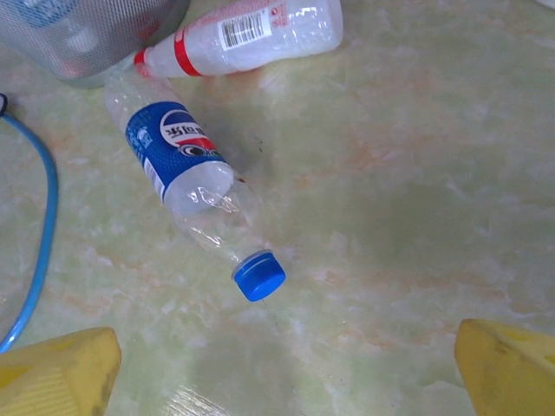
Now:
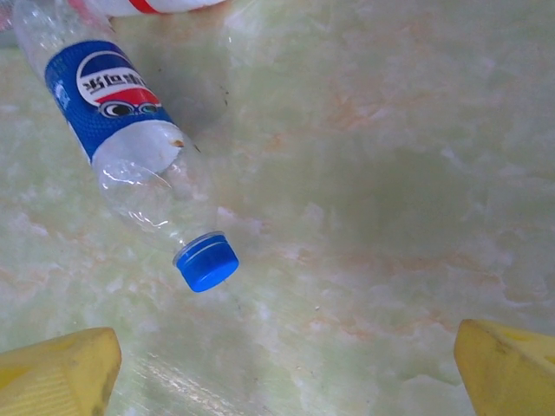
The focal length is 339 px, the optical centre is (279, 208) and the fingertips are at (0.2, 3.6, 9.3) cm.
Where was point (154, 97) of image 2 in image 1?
[213, 145]
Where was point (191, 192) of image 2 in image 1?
[244, 217]
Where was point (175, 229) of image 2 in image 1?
[231, 248]
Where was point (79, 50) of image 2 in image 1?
[162, 107]
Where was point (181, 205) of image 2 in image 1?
[236, 228]
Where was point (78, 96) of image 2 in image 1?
[160, 138]
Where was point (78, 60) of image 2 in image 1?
[161, 113]
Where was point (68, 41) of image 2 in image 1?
[152, 100]
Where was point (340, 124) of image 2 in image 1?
[357, 164]
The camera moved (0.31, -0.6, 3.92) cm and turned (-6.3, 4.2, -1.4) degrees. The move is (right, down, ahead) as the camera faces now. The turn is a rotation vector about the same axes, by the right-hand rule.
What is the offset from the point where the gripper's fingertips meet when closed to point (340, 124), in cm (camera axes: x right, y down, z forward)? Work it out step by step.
In image 1: (357, 164)
Lens distortion: small
Without the rotation = (357, 164) rotated by (6.3, -4.2, 1.4) degrees = (334, 128)
Shift in x = 334 - 340 = -6 px, too small to triangulate
Depth by eye: about 21.9 cm
Right of the camera = (x - centre x) * depth / focal length = (340 - 279) * 21.9 / 339 = 3.9 cm
Down from the camera = (y - centre y) * depth / focal length = (124 - 208) * 21.9 / 339 = -5.4 cm
Offset = (right, down, depth) - fingertips = (3.9, -5.4, 21.9) - (0.2, 3.6, 9.3) = (3.7, -9.0, 12.6) cm
Would closing now pinch that exact spot? no
